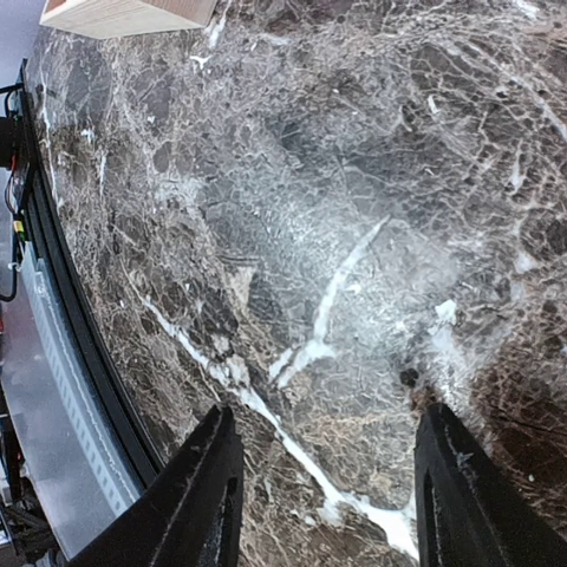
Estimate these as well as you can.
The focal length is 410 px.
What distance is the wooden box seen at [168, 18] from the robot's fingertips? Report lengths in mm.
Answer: 185 millimeters
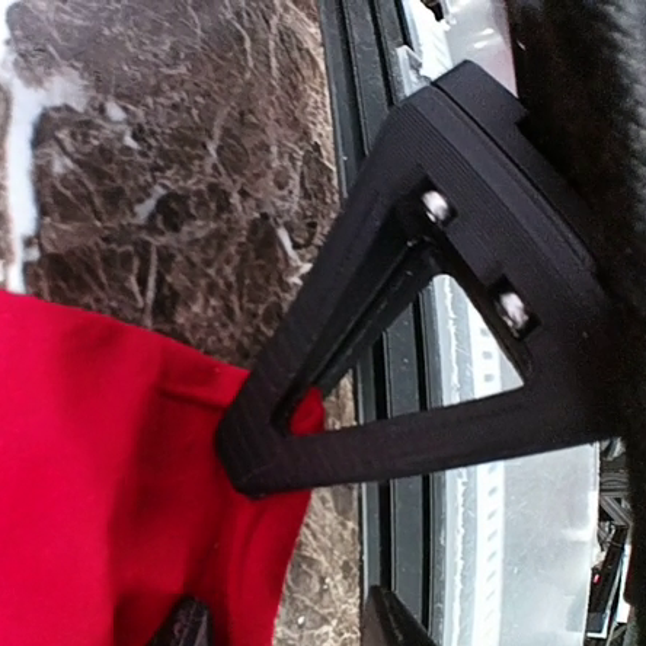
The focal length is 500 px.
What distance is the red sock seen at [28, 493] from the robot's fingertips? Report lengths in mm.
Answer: 55 millimeters
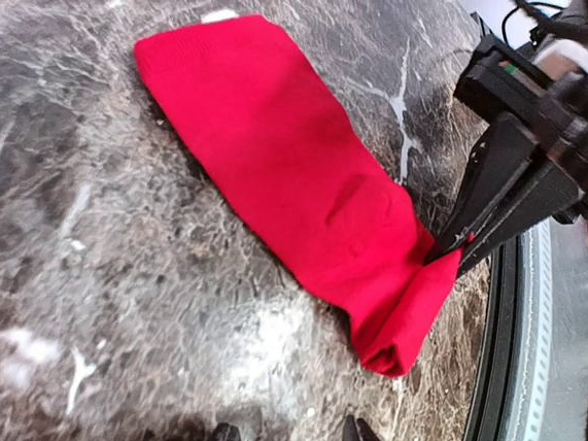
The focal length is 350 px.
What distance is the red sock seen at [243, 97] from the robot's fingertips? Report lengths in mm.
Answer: 116 millimeters
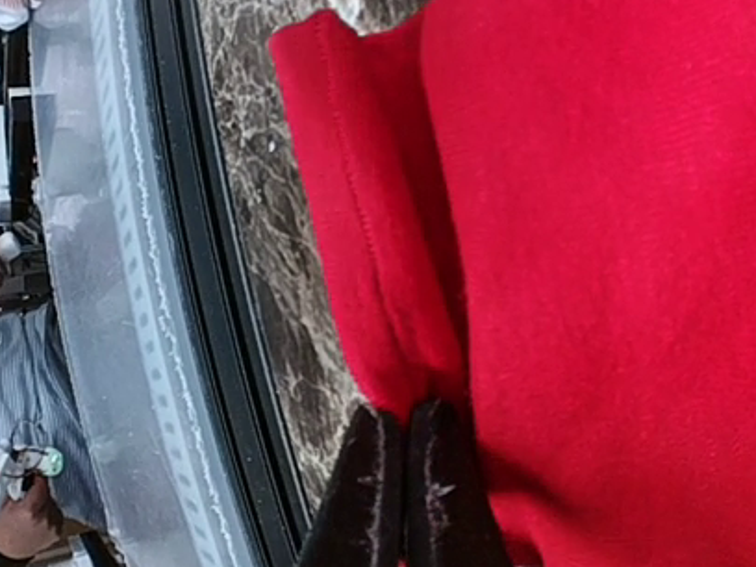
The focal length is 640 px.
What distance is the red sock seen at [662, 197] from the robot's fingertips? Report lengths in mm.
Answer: 47 millimeters
